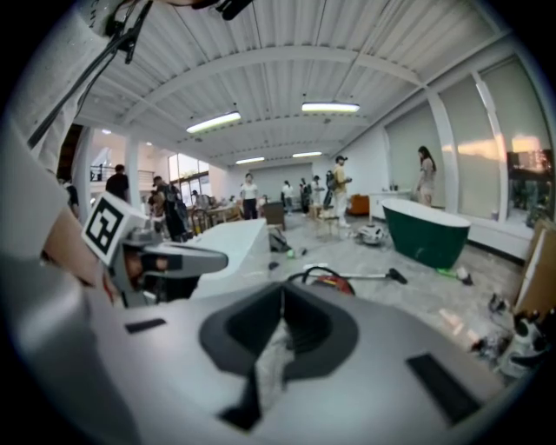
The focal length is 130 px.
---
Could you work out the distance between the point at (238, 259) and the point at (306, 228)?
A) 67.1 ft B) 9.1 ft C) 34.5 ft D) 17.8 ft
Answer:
B
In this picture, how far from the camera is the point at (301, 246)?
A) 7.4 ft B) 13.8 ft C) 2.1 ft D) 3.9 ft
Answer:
A
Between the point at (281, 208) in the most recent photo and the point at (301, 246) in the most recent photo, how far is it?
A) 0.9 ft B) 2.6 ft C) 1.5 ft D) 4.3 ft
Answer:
D
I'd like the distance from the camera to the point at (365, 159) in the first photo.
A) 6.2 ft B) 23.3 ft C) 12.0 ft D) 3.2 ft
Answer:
C
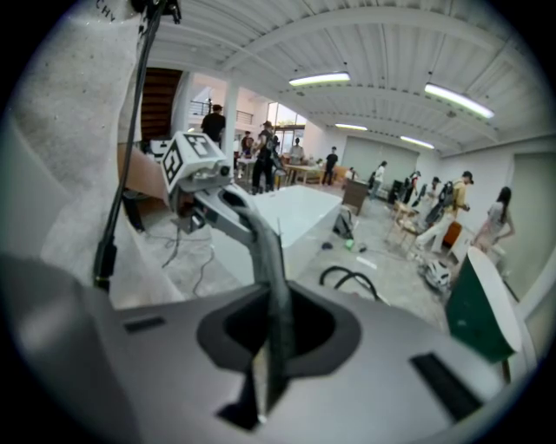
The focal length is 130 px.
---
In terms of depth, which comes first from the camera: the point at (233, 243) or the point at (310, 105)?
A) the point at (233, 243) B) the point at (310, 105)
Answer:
A
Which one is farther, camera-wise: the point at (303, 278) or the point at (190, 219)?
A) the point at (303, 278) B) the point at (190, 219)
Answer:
A
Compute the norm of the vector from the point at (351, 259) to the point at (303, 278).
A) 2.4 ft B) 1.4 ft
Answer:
A
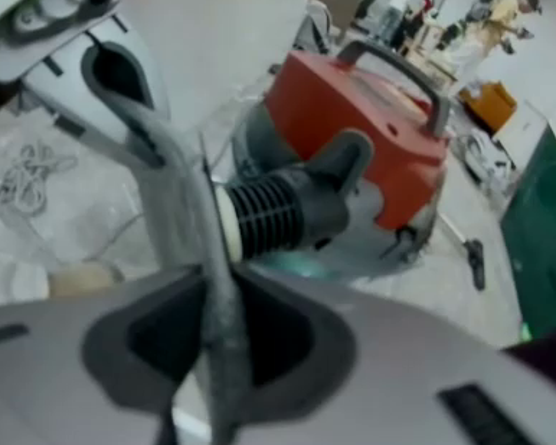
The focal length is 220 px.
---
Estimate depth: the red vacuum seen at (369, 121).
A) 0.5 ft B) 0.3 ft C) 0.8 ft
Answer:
A
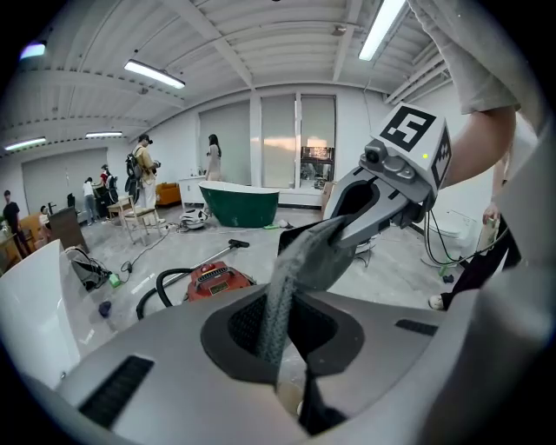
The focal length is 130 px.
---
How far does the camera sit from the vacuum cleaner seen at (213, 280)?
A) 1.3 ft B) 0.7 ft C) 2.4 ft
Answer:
A
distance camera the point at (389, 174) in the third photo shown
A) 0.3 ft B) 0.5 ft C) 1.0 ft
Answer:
B
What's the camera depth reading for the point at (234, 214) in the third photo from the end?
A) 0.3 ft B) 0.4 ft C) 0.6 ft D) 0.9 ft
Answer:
C
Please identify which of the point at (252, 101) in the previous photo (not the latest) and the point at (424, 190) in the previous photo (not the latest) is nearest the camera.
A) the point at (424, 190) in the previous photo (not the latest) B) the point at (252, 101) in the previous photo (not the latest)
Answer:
A
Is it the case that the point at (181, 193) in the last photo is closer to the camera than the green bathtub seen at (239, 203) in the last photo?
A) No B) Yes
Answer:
A
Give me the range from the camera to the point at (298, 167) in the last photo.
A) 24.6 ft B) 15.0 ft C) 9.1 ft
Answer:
C
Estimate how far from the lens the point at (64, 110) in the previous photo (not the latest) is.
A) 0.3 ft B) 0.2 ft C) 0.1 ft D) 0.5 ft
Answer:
B
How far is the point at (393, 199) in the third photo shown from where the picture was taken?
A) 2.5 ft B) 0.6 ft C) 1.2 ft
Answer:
B
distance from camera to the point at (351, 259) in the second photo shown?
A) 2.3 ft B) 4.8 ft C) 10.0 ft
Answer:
B
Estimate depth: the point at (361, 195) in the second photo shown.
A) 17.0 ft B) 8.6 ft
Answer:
B
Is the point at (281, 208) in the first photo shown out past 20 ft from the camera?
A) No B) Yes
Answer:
A
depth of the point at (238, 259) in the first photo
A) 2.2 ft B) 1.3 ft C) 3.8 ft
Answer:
A
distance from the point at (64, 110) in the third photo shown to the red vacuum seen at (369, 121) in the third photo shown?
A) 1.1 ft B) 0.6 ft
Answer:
B
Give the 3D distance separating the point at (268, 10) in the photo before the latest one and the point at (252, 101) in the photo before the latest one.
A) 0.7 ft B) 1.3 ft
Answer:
B
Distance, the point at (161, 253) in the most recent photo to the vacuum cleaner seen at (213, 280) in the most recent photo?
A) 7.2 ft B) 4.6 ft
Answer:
B
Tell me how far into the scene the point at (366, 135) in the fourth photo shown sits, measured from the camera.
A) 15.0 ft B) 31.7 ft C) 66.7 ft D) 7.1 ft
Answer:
D
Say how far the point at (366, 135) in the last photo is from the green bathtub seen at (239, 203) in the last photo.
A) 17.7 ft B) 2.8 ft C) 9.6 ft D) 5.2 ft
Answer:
C
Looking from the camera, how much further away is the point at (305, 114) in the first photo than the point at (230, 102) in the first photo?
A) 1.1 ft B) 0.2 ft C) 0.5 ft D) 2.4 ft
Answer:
D
